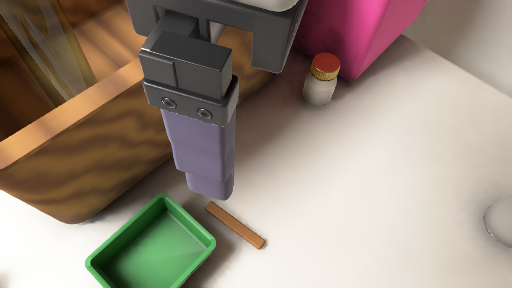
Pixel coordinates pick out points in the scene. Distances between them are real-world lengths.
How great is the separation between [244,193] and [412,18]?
0.413 metres

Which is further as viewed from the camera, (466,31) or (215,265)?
(466,31)

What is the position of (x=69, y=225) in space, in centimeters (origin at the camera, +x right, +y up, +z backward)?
(-22.0, -9.6, -43.8)

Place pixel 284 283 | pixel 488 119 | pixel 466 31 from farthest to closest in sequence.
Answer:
1. pixel 466 31
2. pixel 488 119
3. pixel 284 283

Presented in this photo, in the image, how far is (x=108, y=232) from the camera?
0.437 meters

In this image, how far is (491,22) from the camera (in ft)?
2.116

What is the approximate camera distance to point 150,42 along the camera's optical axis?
0.098 metres

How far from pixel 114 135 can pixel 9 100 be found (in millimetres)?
264

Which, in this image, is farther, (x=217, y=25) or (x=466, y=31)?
(x=466, y=31)

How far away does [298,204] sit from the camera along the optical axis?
0.468 m

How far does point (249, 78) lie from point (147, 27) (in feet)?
1.307

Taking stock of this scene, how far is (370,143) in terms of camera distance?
20.52 inches

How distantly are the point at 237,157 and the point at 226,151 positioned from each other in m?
0.368

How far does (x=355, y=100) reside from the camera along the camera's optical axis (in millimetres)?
559

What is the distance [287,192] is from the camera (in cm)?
47.6

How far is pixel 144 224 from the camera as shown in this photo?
0.433 meters

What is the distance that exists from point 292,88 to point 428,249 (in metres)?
0.285

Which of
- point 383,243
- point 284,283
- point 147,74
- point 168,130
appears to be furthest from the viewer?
point 383,243

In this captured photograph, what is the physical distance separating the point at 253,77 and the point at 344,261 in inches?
10.36

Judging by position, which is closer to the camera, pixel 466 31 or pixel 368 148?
pixel 368 148

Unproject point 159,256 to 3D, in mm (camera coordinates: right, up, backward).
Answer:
(-110, -128, -423)

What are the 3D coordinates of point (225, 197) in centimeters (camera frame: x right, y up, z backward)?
(-1.4, -2.5, -17.1)

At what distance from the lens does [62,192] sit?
35.7 centimetres
